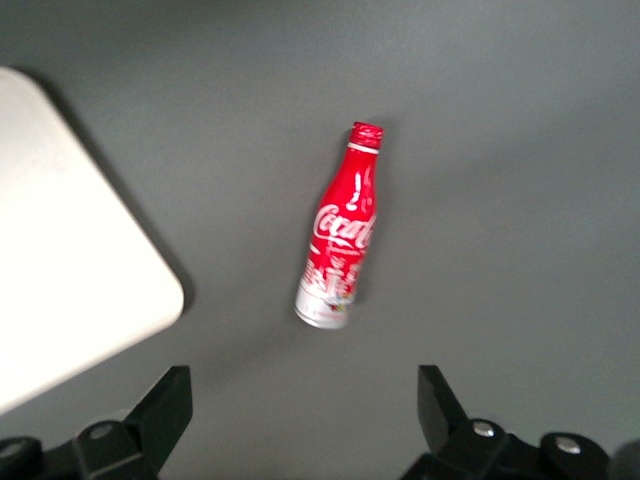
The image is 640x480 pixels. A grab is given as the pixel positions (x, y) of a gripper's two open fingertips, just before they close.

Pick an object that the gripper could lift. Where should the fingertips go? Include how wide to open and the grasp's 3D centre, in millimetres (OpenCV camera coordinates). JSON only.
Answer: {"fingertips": [[303, 217], [378, 233]], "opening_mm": 72, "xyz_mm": [15, -14, 357]}

